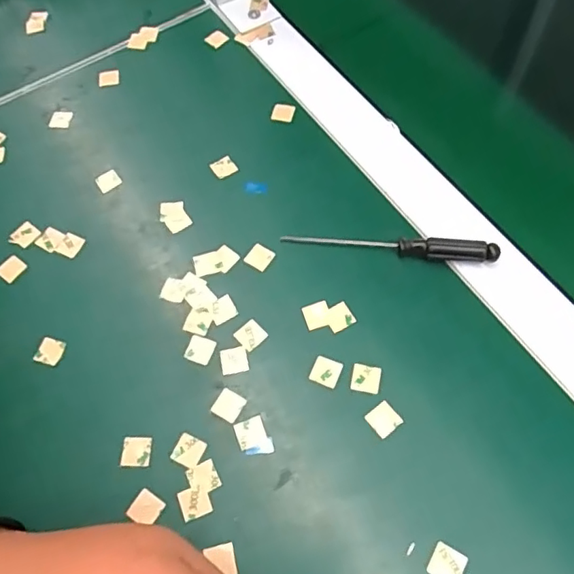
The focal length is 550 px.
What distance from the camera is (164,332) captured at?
331 millimetres

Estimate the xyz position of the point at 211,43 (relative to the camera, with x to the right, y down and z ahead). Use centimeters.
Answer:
(-6.2, -19.9, 44.7)

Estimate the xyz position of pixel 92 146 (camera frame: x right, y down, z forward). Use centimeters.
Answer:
(-14.4, -10.4, 40.5)

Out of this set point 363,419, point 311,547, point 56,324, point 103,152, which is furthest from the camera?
point 103,152

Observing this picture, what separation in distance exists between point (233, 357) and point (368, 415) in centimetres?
8.5

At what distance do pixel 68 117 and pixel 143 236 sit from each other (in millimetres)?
129

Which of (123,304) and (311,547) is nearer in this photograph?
(311,547)

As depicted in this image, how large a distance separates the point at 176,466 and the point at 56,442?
0.231 ft

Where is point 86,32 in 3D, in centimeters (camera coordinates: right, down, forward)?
(-17.0, -21.5, 46.2)

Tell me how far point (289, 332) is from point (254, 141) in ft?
0.491

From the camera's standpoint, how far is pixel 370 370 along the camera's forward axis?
1.028 feet

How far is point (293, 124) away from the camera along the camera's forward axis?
0.404 m

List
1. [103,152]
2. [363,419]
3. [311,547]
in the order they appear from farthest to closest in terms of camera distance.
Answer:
[103,152] → [363,419] → [311,547]

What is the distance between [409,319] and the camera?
0.327 metres

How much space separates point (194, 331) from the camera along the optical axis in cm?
33.1

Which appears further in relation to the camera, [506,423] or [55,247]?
[55,247]

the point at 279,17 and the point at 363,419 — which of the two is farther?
the point at 279,17

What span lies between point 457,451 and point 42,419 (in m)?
0.231

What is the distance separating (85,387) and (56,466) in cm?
4.6

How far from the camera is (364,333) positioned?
0.324m

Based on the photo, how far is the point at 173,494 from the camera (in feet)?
0.951

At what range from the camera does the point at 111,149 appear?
1.317ft

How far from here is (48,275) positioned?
0.357 meters
